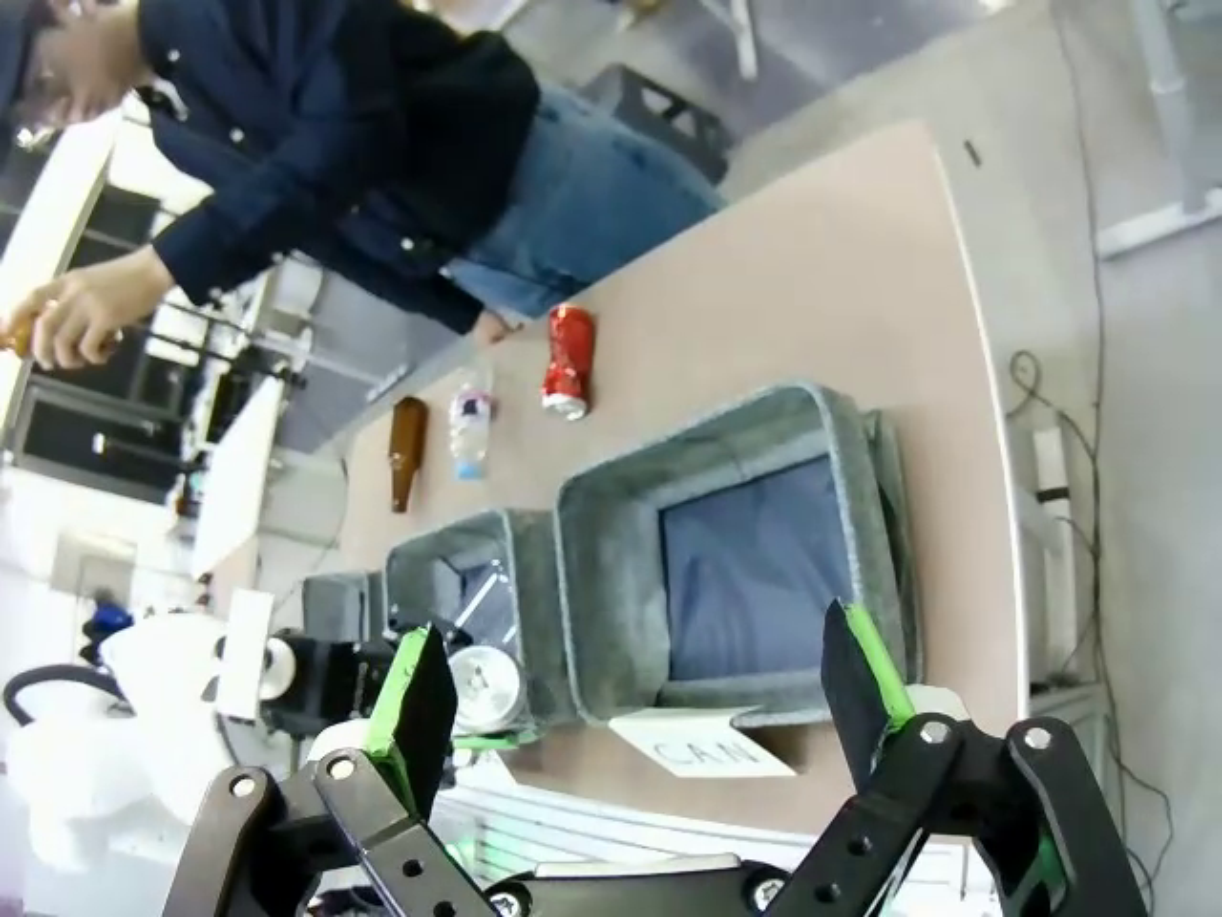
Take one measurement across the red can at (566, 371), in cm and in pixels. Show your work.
Real span ≈ 13.0 cm
Edges: (563, 415), (572, 306)
Span in the image = √((572 - 563)² + (415 - 306)²) = 109 px
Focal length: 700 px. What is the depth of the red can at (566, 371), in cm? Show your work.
Depth = focal length · real span / span in the image = 700 · 13.0 / 109 = 83.5 cm
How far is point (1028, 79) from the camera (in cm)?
131.1
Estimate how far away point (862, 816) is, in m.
0.08
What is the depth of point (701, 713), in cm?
48.9
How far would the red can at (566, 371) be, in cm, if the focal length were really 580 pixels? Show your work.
Depth = focal length · real span / span in the image = 580 · 13.0 / 109 = 69.2 cm
